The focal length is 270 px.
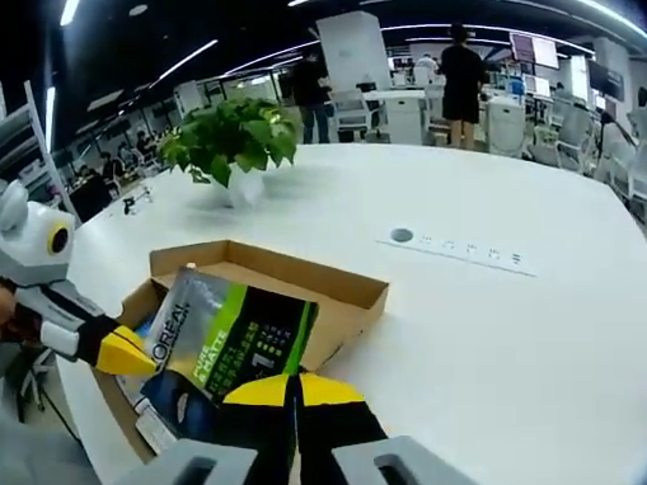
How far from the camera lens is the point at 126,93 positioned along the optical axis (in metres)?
4.202

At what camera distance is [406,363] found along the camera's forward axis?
268mm

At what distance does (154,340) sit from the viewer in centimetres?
17.0

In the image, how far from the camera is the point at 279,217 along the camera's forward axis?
60.8 centimetres

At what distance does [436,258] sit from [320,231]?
0.744 ft

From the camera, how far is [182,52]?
153.96 inches

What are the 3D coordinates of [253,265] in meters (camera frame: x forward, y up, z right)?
(0.425, -0.038, -0.114)

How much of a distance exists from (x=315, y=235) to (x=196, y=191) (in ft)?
2.171

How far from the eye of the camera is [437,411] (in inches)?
8.34

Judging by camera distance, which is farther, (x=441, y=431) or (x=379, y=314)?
(x=379, y=314)

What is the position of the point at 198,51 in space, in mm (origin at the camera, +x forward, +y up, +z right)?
(4050, 4038, -2401)

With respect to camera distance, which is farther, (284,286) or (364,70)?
(364,70)

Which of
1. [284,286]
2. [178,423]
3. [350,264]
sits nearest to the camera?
[178,423]

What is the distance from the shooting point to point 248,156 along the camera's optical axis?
593mm

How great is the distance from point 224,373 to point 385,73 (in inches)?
224.19

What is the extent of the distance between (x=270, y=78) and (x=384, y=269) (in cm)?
621.3

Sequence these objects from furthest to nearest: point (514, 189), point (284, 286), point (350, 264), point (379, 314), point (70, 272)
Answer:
point (70, 272) > point (514, 189) > point (350, 264) > point (284, 286) > point (379, 314)

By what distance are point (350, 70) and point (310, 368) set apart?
5712 mm

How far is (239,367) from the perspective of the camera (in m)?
0.141

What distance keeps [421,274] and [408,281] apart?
24mm

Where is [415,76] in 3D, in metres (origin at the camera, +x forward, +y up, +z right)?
(4.187, 3.150, 1.818)

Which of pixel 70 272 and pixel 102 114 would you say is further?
pixel 102 114

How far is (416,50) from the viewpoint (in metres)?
4.422
